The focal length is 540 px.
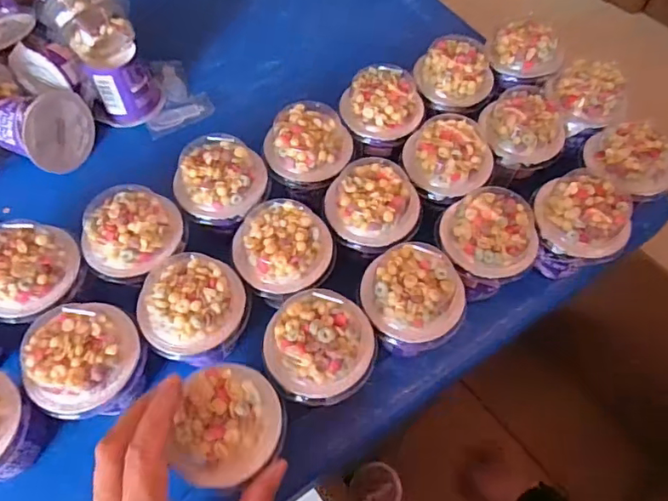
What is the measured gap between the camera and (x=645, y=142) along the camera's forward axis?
40.5cm

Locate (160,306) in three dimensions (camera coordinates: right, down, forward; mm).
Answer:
(-110, 35, 346)

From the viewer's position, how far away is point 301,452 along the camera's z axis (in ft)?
1.229

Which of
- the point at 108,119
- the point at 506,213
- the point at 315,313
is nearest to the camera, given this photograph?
the point at 315,313

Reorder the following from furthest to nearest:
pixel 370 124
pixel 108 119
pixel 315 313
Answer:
pixel 108 119
pixel 370 124
pixel 315 313

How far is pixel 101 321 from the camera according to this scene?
339 mm

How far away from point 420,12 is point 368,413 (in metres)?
0.443

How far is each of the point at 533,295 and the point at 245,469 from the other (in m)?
0.257

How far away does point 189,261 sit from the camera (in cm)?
36.2

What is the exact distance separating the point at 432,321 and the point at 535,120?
0.635 feet

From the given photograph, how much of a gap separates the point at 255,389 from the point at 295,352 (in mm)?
31

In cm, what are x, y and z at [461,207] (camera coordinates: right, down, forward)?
(9.0, -3.1, 37.7)

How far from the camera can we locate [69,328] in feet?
1.105

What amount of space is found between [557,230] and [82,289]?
0.340 m

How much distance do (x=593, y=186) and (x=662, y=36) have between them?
127.4 centimetres

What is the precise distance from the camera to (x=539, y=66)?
461mm

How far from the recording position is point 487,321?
41.6 cm

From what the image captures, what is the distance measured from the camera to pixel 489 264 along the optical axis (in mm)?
367

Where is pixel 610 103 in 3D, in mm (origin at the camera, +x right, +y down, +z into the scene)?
(225, -120, 431)

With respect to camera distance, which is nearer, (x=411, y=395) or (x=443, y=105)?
(x=411, y=395)

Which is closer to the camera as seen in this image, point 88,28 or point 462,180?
point 462,180

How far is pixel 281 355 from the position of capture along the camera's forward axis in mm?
329
